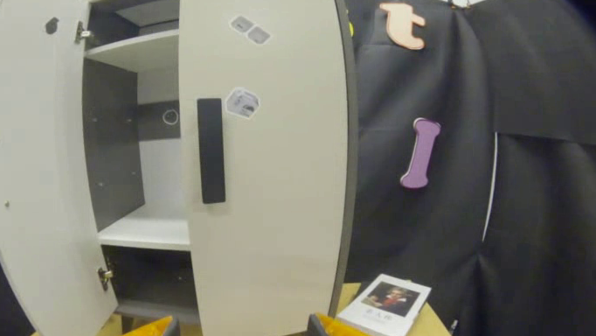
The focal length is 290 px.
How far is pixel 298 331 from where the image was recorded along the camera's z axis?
1.492 ft

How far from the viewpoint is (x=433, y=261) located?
3.457 ft

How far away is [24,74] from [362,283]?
1.011m

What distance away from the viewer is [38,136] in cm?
28.8

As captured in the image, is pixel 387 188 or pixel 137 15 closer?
pixel 137 15

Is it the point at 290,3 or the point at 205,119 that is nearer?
the point at 205,119

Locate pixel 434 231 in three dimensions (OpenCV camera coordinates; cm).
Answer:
(57.8, 26.3, 103.6)

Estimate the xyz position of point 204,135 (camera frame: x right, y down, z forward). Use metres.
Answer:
(-0.108, -0.046, 0.319)

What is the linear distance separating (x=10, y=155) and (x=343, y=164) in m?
0.495

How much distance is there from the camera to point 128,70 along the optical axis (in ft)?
1.921

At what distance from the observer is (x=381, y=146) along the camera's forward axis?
996mm

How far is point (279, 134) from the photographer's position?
0.384m

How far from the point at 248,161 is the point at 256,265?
6.90 inches

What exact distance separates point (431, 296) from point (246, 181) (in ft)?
3.873

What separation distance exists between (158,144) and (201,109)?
0.444 metres

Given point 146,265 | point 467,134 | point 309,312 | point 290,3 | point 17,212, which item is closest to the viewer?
point 17,212

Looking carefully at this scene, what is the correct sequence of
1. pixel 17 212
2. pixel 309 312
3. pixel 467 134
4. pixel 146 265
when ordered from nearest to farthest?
1. pixel 17 212
2. pixel 309 312
3. pixel 146 265
4. pixel 467 134

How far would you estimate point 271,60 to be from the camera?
365 millimetres

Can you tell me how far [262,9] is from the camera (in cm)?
34.9

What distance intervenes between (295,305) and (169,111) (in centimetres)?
60.7

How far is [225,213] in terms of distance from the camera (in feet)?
1.166

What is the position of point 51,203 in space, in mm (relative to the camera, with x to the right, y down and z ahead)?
(-385, 47, 315)
